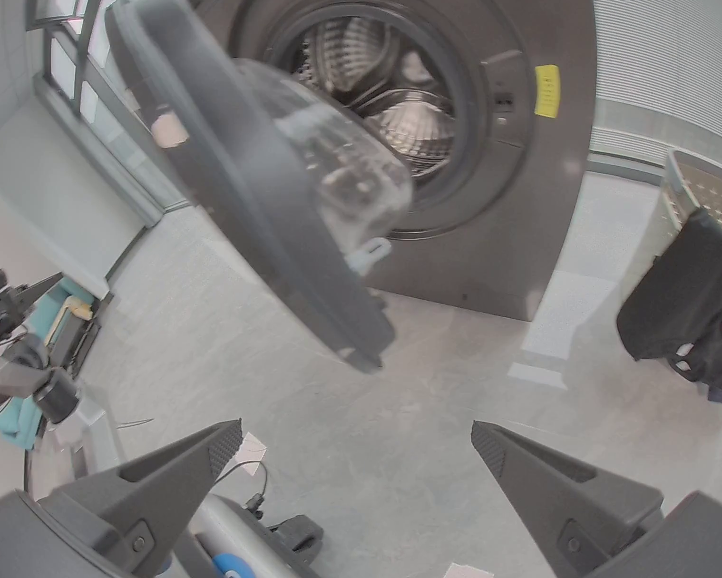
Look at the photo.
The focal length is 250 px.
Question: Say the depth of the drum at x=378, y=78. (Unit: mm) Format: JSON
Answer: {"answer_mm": 476}

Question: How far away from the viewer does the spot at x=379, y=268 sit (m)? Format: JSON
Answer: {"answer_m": 0.608}

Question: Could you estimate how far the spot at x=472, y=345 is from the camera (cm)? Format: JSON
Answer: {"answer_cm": 53.4}

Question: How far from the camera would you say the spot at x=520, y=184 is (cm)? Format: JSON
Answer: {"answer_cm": 27.3}

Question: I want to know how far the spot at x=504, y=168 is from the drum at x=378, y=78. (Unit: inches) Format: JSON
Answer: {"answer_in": 16.5}

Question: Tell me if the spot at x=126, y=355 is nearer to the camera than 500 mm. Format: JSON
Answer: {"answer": false}

